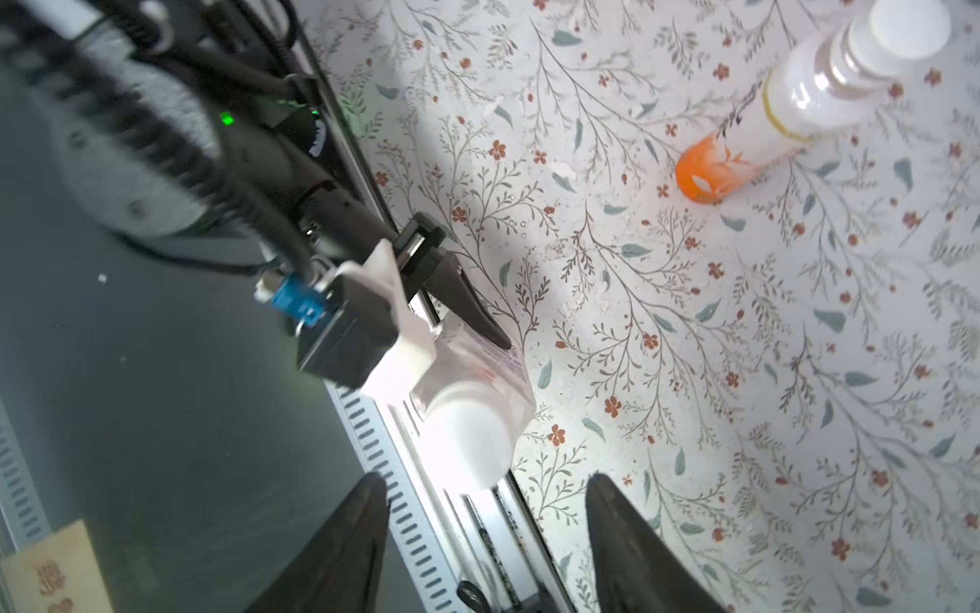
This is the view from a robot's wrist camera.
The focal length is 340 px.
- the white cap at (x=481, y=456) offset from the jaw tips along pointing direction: 60 millimeters
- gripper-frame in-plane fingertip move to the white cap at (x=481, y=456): Left 3 millimeters and down 56 millimeters
